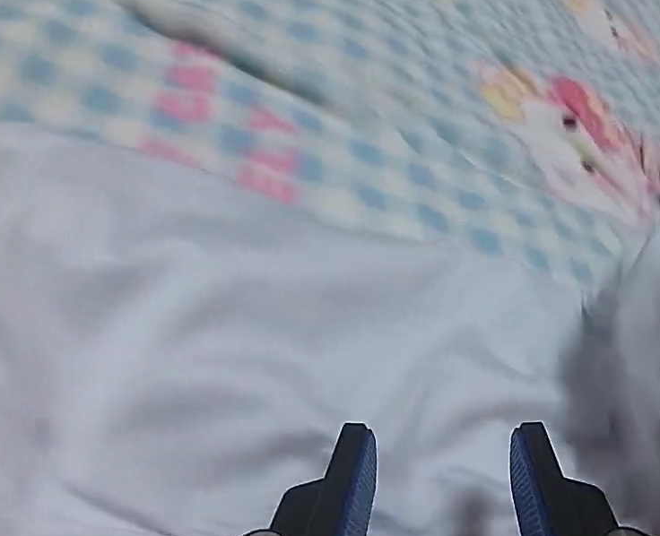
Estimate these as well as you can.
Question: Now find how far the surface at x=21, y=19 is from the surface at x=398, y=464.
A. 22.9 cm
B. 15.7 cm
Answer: A

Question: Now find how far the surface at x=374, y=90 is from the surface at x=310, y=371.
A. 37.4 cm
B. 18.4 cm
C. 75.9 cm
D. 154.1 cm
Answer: B

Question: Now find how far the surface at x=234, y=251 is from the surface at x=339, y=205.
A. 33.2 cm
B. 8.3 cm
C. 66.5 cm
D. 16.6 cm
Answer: B

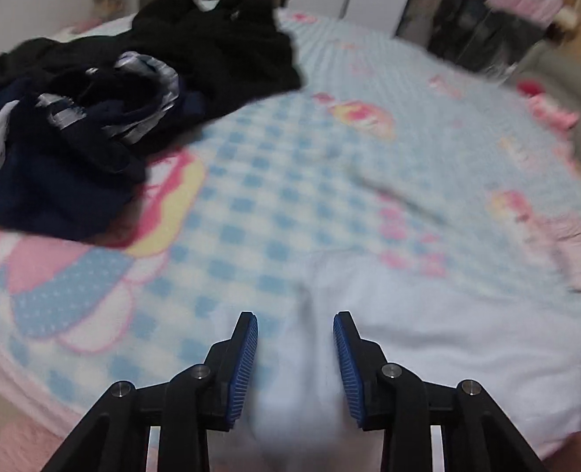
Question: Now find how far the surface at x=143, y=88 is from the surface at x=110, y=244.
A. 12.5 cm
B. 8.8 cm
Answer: A

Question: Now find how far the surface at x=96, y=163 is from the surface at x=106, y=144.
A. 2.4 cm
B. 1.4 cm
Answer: A

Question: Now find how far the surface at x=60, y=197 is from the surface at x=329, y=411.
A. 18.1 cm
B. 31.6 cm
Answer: A

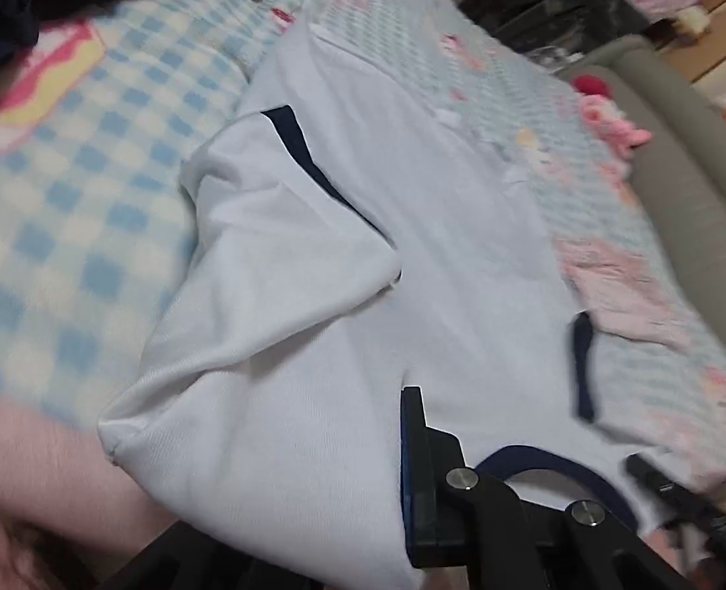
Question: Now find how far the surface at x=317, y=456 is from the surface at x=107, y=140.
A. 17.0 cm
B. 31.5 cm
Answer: A

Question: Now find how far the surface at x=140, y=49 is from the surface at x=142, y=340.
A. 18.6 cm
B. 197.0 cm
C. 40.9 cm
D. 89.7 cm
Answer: A

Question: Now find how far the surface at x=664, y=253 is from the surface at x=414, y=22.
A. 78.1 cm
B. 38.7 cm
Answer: A

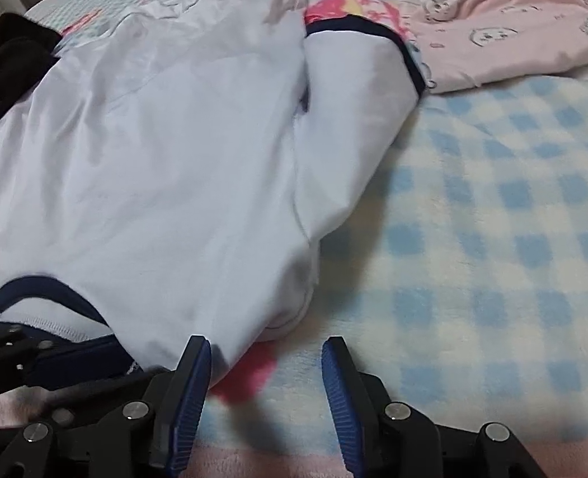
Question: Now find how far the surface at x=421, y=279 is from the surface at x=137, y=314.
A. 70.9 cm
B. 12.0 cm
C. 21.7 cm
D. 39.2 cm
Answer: B

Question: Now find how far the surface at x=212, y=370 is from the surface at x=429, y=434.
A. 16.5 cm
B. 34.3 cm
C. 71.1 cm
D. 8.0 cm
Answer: D

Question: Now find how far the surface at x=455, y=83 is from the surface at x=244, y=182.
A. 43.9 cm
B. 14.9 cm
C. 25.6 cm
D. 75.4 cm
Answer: B

